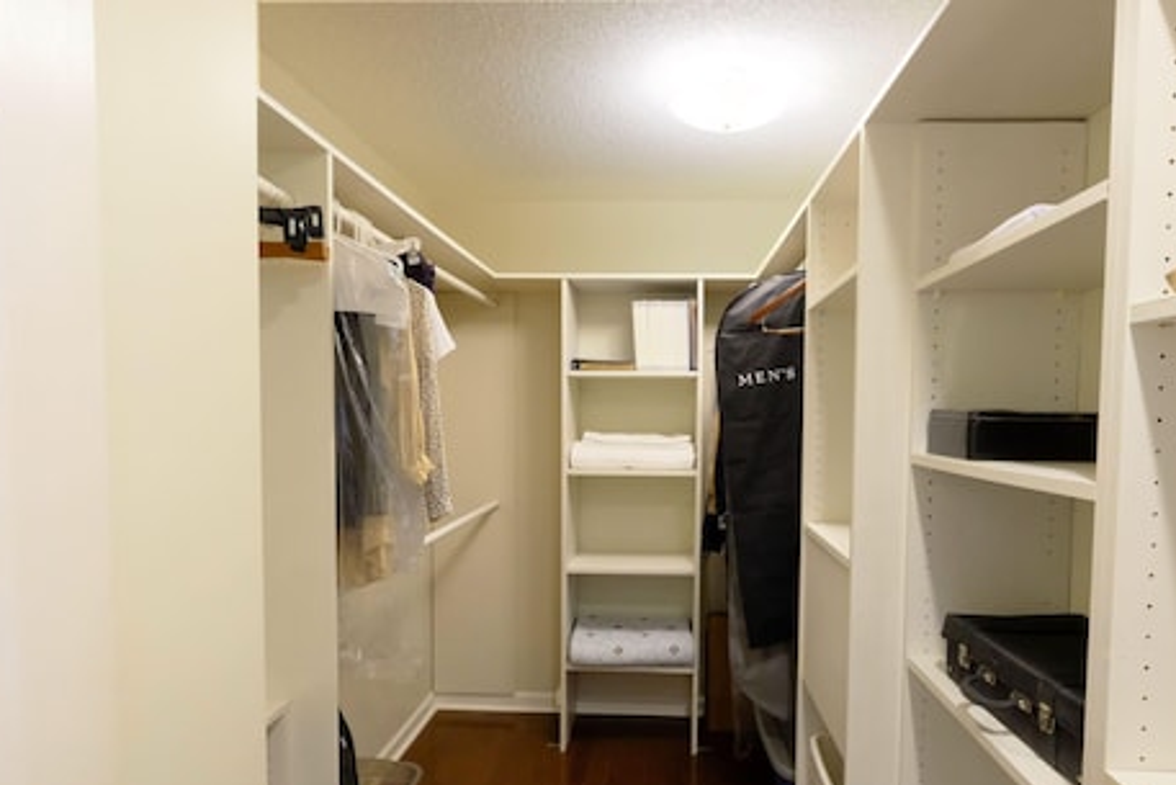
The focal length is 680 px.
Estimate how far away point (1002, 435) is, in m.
1.033
